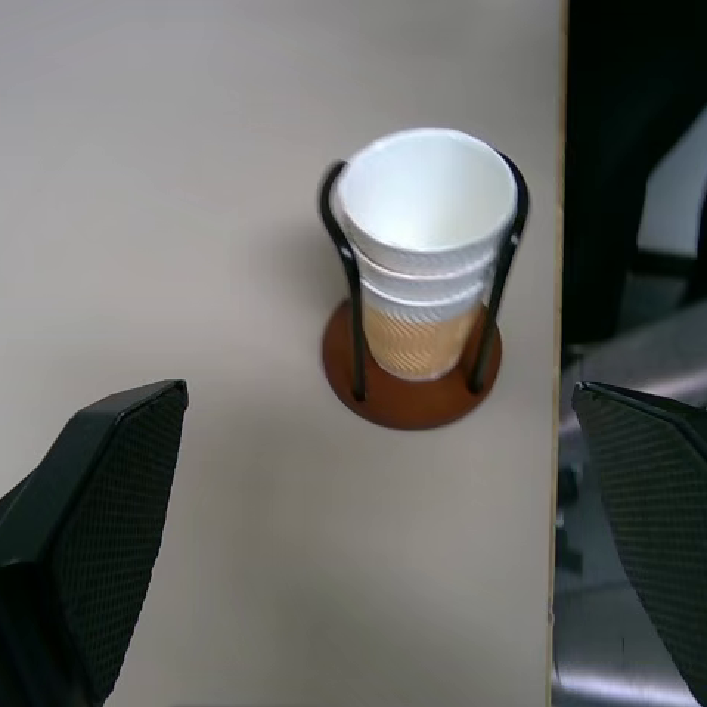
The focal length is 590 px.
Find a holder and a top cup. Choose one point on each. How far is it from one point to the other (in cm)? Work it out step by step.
Holder: pixel (384, 399), depth: about 32.8 cm
Top cup: pixel (427, 195), depth: about 25.8 cm
Gap across the image: about 9.6 cm
Depth gap = 32.8 - 25.8 = 7.0 cm
Straight-line distance = sqrt(gap across the image^2 + depth gap^2) = sqrt(9.6^2 + 7.0^2) = 11.9 cm
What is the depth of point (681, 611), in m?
0.074
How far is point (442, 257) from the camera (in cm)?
22.6
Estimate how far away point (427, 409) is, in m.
0.322
